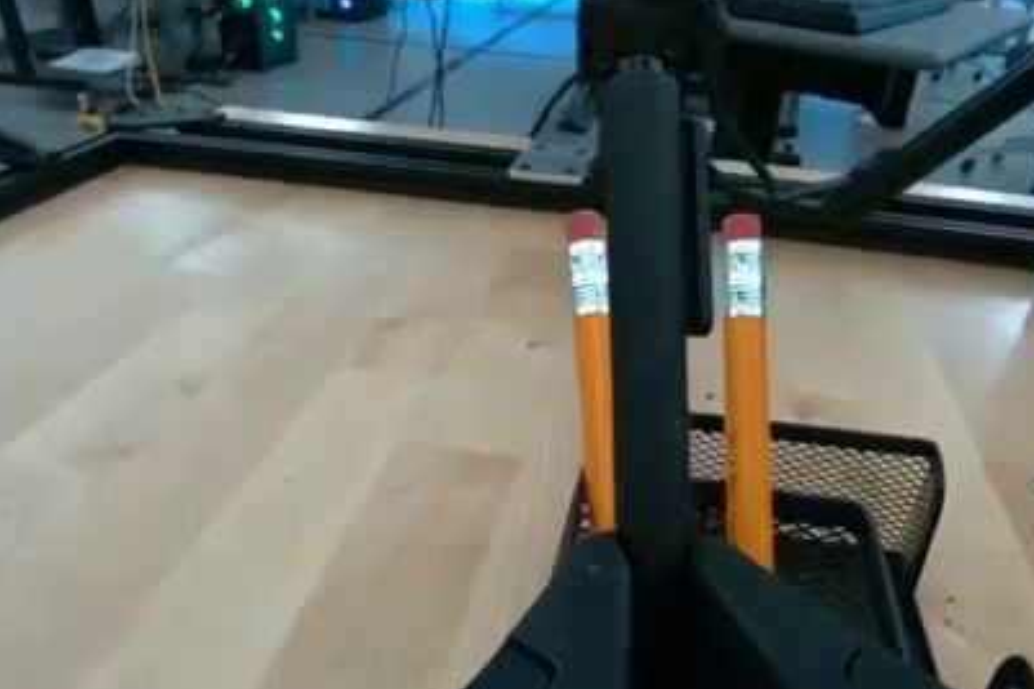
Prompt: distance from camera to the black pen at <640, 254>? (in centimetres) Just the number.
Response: 9.6

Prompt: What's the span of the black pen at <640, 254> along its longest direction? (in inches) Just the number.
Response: 2.4

